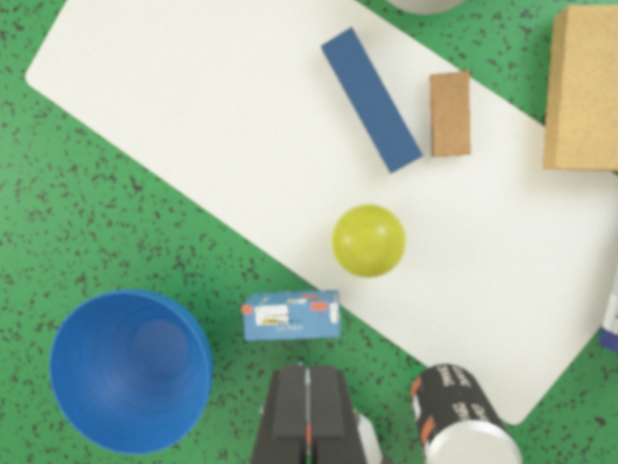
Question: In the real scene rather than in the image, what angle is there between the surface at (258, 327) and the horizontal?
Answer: 0 degrees

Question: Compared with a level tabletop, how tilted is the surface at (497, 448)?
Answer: 1 degree

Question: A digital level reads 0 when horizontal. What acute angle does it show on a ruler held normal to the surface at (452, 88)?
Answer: 90 degrees

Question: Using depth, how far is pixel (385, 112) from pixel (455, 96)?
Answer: 6.3cm

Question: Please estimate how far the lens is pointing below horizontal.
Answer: 82 degrees

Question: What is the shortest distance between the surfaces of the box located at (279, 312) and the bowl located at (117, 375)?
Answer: 3.2cm

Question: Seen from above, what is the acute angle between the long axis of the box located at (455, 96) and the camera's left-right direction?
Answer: 87 degrees

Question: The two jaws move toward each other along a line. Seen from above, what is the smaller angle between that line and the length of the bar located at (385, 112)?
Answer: 61 degrees

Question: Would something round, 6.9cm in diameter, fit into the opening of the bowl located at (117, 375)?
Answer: Yes

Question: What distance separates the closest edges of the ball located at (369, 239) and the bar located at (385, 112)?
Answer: 3.1cm

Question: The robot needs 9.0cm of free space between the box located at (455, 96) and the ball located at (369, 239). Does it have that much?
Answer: No

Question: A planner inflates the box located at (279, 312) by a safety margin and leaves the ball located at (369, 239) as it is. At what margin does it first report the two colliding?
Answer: 2.5cm

